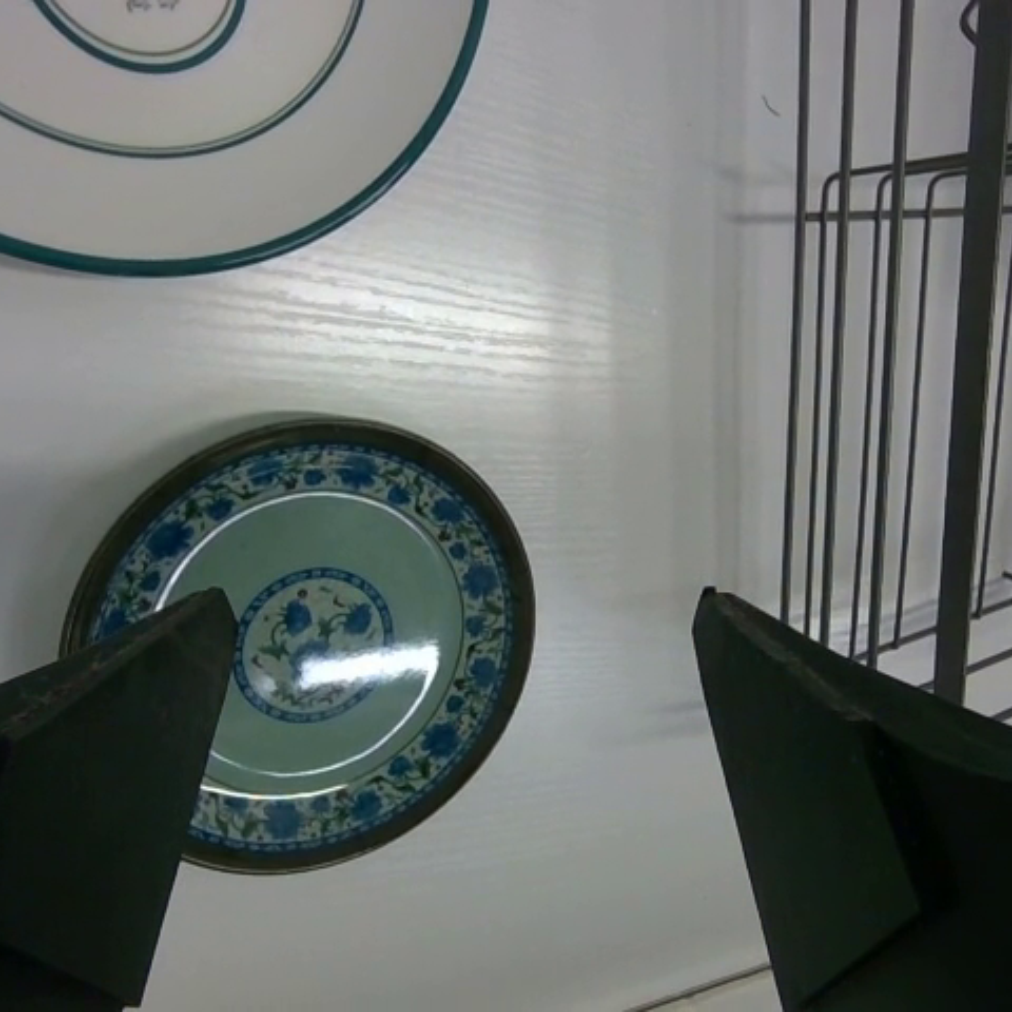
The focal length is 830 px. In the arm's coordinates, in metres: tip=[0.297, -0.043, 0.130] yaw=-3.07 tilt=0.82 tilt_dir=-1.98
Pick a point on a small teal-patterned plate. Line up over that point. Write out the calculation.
Small teal-patterned plate: at (370, 563)
Going straight down, the gripper lands at: (297, 508)
Offset right in the image ~ 0.024 m
Offset up in the image ~ -0.021 m
Image right, in the arm's axes = (cos(yaw), sin(yaw)) = (cos(-3.07), sin(-3.07)) = (-0.997, -0.072)
Image up, in the arm's axes = (-sin(yaw), cos(yaw)) = (0.072, -0.997)
Move = offset right * image right + offset up * image up = 0.024 * (-0.997, -0.072) + (-0.021) * (0.072, -0.997) = (-0.025, 0.019) m
New position = tip + move = (0.297, -0.043) + (-0.025, 0.019) = (0.272, -0.024) m
Distance to move = sqrt((-0.025)**2 + 0.019**2) = 0.031 m
Lined up already (within 0.02 m)? 0.031 >= 0.02, so no
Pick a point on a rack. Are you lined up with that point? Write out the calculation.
Rack: at (926, 391)
Going straight down, the gripper lands at: (297, 508)
Offset right in the image ~ 0.291 m
Offset up in the image ~ 0.032 m
Image right, in the arm's axes = (cos(yaw), sin(yaw)) = (cos(-3.07), sin(-3.07)) = (-0.997, -0.072)
Image up, in the arm's axes = (-sin(yaw), cos(yaw)) = (0.072, -0.997)
Move = offset right * image right + offset up * image up = 0.291 * (-0.997, -0.072) + 0.032 * (0.072, -0.997) = (-0.288, -0.053) m
New position = tip + move = (0.297, -0.043) + (-0.288, -0.053) = (0.009, -0.096) m
Distance to move = sqrt((-0.288)**2 + (-0.053)**2) = 0.293 m
Lined up (within 0.02 m)? 0.293 >= 0.02, so no
